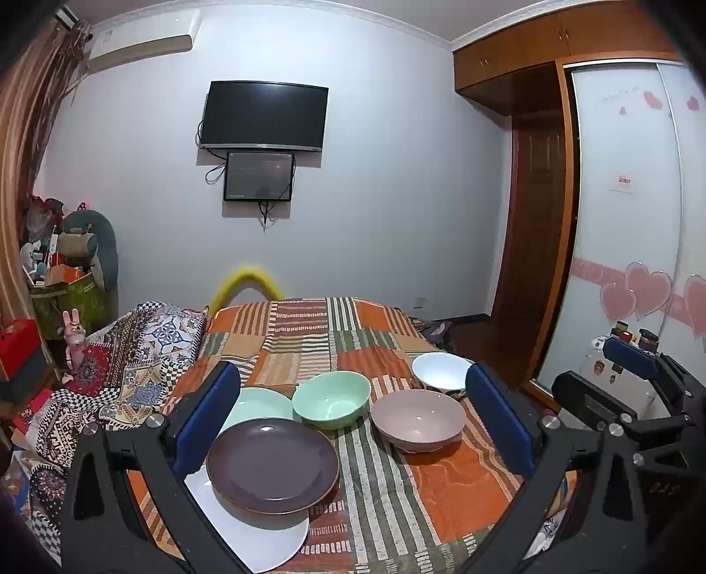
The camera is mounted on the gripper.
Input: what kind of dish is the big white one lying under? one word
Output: plate
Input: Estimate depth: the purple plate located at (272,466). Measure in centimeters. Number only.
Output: 33.2
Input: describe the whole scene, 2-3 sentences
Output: It's a bedroom with a patchwork-covered surface holding plates and bowls in purple, white, green and pink, framed by black and blue gripper parts. Two dark screens and an air conditioner are mounted on the pale back wall. Clutter and a curtain are on the left, and a wardrobe with heart-decorated sliding doors is on the right.
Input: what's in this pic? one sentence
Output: Several plates and bowls sit on a patchwork cover in a bedroom, with dark gripper parts in the foreground and screens on the far wall.
